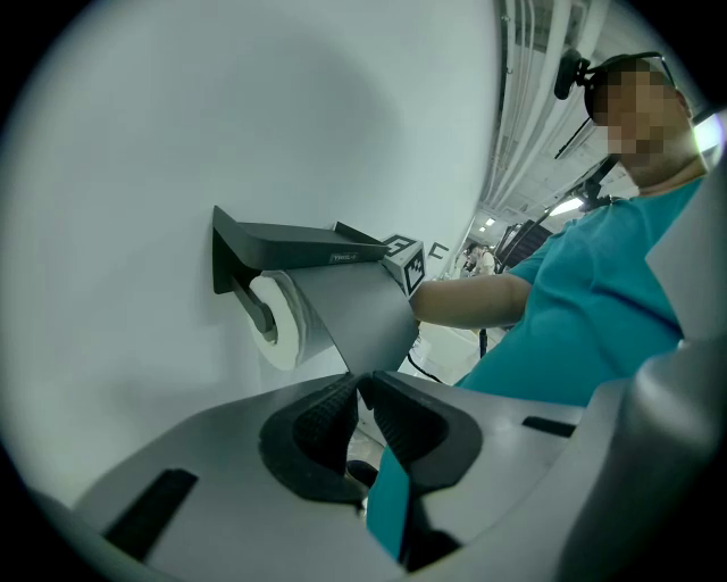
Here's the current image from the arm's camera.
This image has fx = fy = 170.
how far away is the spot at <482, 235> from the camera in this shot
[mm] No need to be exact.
4116 millimetres
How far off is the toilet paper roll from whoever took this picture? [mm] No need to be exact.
145 millimetres
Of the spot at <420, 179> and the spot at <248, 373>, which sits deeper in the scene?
The spot at <420, 179>
